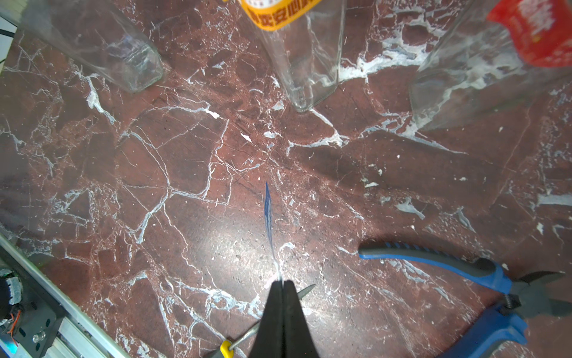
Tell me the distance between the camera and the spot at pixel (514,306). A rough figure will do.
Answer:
158 millimetres
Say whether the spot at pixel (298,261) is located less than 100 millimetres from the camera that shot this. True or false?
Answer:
False
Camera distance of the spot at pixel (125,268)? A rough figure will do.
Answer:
264 millimetres
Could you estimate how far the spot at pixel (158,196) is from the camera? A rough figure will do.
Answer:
258 millimetres
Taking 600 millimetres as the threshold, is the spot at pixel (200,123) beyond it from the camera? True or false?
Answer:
False
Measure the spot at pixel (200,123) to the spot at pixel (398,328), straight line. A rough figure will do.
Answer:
293 millimetres
